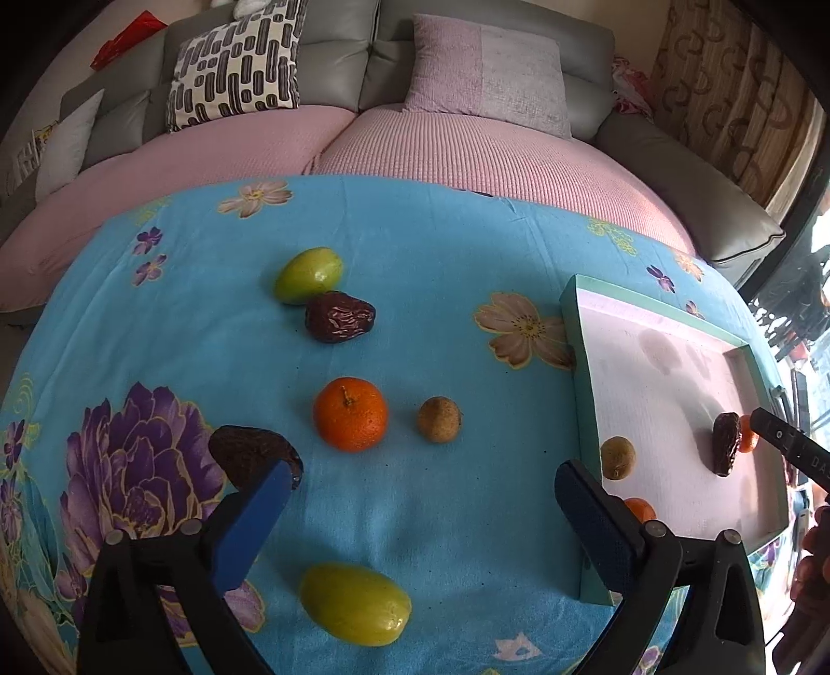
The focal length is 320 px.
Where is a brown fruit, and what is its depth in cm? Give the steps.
Pixel: (440, 419)
Endpoints: (438, 396), (438, 443)
Size in the image = 443 − 396 = 47 px
True size ≈ 2.5 cm
Depth = focal length × true size ÷ size in the image = 320 × 2.5 ÷ 47 = 17.0 cm
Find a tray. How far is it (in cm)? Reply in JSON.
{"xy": [581, 374], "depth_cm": 18.7}
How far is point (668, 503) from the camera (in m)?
0.161
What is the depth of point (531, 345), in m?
0.222
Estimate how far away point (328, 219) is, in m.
0.269
